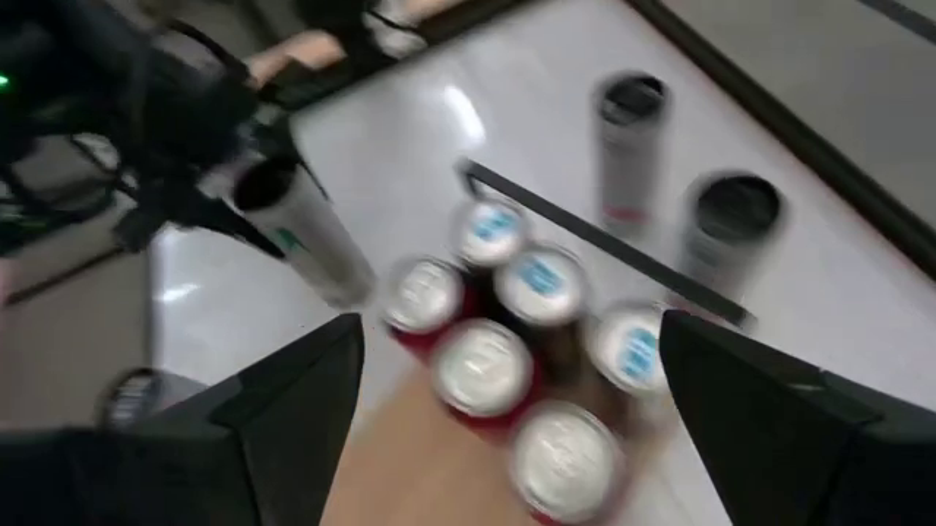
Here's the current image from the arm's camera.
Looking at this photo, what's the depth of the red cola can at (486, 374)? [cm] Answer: about 27.0 cm
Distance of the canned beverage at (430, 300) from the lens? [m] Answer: about 0.304 m
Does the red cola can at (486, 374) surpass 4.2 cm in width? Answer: yep
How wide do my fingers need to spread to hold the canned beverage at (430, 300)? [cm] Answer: about 5.8 cm
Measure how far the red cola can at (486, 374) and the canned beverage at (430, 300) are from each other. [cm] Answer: about 6.2 cm
